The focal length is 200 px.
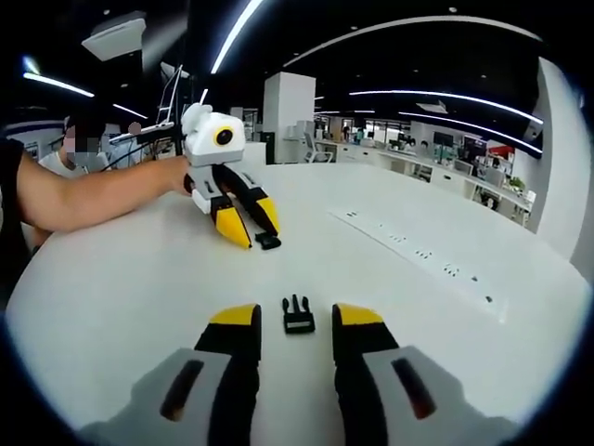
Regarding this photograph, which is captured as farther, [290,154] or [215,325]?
[290,154]

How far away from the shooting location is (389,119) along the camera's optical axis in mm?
4295

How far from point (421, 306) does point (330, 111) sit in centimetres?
589.2

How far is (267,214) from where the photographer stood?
22.7cm

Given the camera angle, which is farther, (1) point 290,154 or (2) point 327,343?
(1) point 290,154

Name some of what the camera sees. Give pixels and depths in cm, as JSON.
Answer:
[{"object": "long white power strip", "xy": [418, 253], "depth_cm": 20.5}]

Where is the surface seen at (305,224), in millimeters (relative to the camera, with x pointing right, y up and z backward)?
(13, -1, -264)

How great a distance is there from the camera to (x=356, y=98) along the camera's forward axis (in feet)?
14.66

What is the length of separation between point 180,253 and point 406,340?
22.6 cm

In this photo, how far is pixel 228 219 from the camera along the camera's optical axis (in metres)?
0.20

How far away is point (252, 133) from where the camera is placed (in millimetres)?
5299

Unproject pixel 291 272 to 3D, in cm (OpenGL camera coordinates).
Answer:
(-0.4, -4.4, -17.4)

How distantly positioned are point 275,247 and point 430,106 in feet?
17.52

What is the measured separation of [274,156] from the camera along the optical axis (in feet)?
15.45

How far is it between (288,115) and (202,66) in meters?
2.50

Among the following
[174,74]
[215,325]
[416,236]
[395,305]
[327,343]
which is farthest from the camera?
[174,74]

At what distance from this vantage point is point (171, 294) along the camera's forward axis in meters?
0.13

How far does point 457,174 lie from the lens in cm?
135.1
